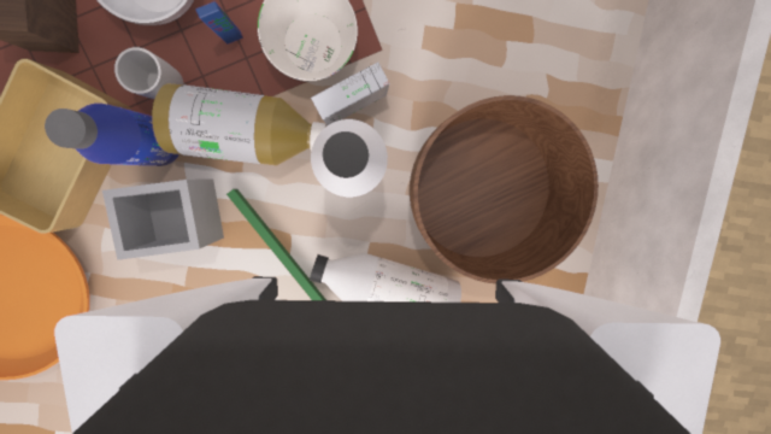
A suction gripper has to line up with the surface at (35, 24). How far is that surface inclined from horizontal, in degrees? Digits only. 90
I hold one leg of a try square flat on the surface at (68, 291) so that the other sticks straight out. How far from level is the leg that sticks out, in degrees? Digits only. 90
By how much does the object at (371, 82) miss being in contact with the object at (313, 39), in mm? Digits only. 13
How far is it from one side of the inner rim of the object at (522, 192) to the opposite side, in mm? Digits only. 175
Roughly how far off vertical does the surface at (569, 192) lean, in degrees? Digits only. 4
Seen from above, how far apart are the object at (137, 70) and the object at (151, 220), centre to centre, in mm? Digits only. 143
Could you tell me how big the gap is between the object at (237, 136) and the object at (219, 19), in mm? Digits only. 55
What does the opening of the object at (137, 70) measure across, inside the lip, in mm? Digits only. 38
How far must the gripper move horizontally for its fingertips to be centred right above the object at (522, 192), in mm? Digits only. 132
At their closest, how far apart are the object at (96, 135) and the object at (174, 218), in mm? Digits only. 21
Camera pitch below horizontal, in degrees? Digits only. 83
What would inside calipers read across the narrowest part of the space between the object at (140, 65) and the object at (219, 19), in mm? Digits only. 58
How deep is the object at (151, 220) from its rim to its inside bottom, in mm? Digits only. 57
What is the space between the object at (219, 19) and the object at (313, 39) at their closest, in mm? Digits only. 27
